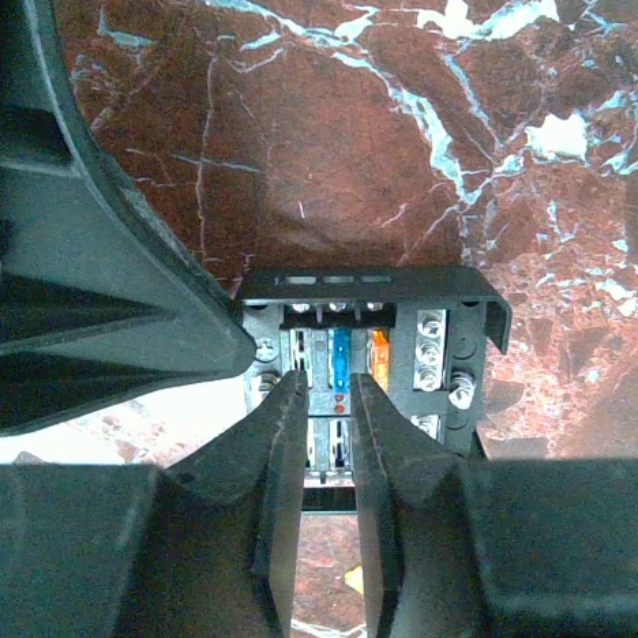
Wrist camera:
(1) How far are you from the box at (363,282)? Measure from the fingertips.
[A] 4 cm [B] 8 cm
Solution: A
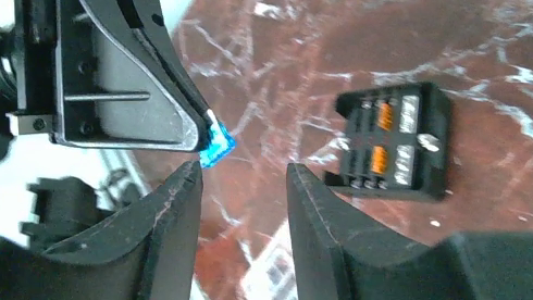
(2) How far are you from the fuse box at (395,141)? Measure from the fingertips.
[A] 5 cm [B] 10 cm [C] 21 cm [D] 43 cm
Solution: C
